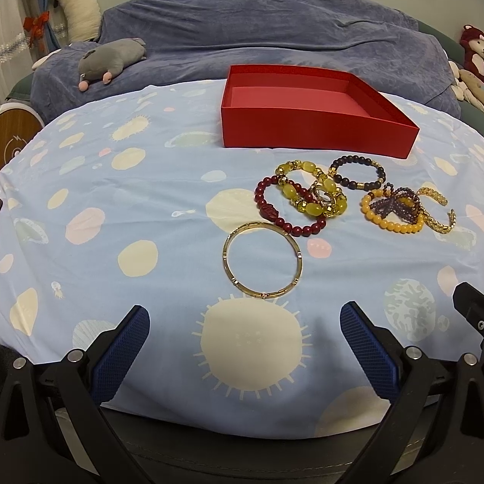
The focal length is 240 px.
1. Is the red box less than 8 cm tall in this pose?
yep
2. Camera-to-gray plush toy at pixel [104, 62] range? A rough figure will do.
approx. 70 cm
